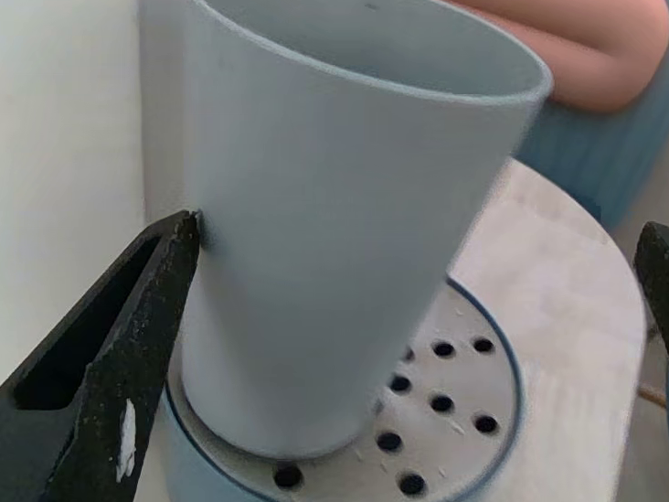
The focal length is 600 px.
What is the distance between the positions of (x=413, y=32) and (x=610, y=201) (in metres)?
1.194

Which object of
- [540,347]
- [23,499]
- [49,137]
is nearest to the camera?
[23,499]

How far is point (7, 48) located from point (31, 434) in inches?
3.69

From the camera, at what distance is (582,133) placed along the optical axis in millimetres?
1161

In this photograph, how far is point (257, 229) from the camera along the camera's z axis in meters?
0.121

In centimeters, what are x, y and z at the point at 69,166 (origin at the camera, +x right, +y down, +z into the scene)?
(-6.6, -2.1, 15.4)

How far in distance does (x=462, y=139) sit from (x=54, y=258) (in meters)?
0.120

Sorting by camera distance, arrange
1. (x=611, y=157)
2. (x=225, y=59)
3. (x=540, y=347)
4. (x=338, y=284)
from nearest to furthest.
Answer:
(x=225, y=59) < (x=338, y=284) < (x=540, y=347) < (x=611, y=157)

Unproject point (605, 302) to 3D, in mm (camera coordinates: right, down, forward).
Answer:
(157, 30, 336)

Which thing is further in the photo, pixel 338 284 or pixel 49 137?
pixel 49 137

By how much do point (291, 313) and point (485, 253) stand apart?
24.2 cm

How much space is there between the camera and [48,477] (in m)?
0.067

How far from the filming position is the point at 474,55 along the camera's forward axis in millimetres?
146

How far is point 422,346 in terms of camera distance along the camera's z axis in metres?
0.216

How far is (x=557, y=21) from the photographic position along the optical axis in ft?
3.297

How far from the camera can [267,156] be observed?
10.9 centimetres

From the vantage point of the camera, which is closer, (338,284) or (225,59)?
(225,59)

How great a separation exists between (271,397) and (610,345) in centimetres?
22.5

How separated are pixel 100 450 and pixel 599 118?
122.4 centimetres

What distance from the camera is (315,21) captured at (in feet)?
0.505

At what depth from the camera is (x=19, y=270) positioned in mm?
167

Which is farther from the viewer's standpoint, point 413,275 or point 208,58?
point 413,275

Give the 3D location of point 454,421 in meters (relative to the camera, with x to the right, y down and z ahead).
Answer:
(0.039, 0.055, 0.188)
